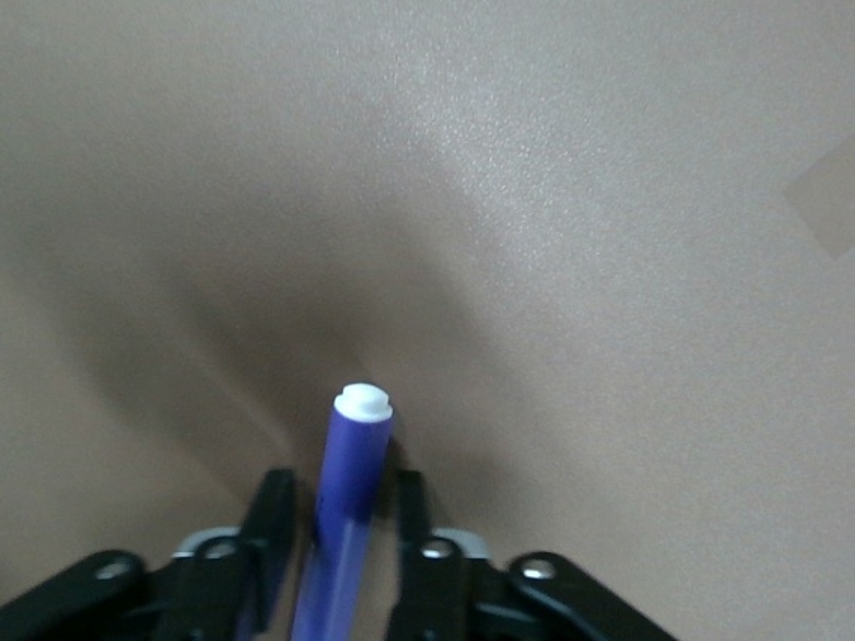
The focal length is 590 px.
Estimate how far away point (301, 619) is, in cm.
15.2
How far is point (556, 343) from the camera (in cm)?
14.9
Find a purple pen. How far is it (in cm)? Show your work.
Location: (359, 437)
Opposite edges: (317, 509), (370, 519)
Apparent size = sqrt((370 - 317)^2 + (519 - 509)^2) = 54 px
True size: about 1.4 cm
Depth = focal length * true size / apparent size = 590 * 1.4 / 54 = 15.3 cm
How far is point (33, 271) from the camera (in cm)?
14.9
